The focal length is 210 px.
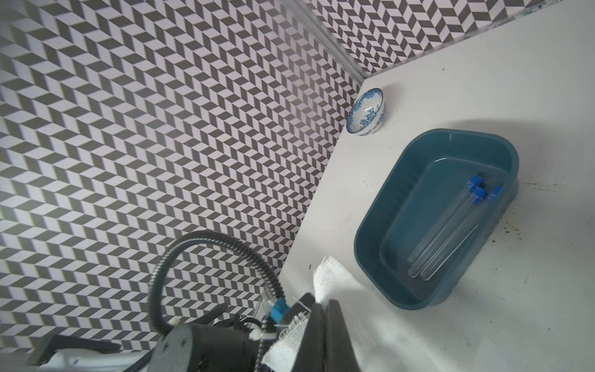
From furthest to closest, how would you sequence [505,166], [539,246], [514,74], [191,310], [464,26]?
[191,310], [464,26], [514,74], [505,166], [539,246]

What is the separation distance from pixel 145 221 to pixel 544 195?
2.411 feet

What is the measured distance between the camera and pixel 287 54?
592 mm

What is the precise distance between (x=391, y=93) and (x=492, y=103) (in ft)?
0.828

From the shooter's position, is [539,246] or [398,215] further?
[398,215]

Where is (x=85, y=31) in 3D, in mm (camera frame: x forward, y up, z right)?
(405, 294, -437)

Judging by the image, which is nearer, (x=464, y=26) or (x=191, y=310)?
(x=464, y=26)

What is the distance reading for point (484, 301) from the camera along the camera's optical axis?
0.257 meters

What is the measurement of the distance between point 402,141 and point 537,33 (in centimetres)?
24.8

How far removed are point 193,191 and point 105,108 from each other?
0.761 ft

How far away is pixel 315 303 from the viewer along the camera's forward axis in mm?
87

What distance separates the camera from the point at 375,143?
20.75 inches

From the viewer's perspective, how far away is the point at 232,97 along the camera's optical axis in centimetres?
54.7

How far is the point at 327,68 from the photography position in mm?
659

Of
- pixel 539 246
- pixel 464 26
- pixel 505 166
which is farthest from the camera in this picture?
pixel 464 26

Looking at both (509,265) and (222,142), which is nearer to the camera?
(509,265)

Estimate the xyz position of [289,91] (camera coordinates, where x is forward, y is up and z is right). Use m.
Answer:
(0.614, 0.282, -0.059)

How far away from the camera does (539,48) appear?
0.323 metres

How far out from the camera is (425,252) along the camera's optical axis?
1.085 feet

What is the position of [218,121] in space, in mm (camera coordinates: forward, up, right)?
(542, 174, -237)

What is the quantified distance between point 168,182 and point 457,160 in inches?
24.35

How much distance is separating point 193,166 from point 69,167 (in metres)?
0.223

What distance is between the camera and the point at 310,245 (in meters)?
0.571
